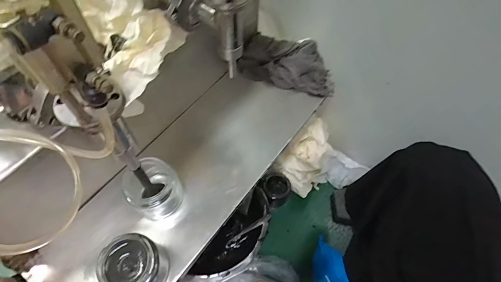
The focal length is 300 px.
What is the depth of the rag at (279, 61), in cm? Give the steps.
Edge pixels: (237, 63), (334, 85)
Real span ≈ 17.5 cm
Span in pixels = √((334 - 237)² + (85 - 63)²) = 99 px
Depth = focal length · real span / span in pixels = 300 · 17.5 / 99 = 53.0 cm
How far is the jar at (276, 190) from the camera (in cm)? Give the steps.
Edge pixels: (270, 173), (283, 204)
Real span ≈ 8.4 cm
Span in pixels = √((283 - 270)² + (204 - 173)²) = 34 px
Depth = focal length · real span / span in pixels = 300 · 8.4 / 34 = 74.1 cm
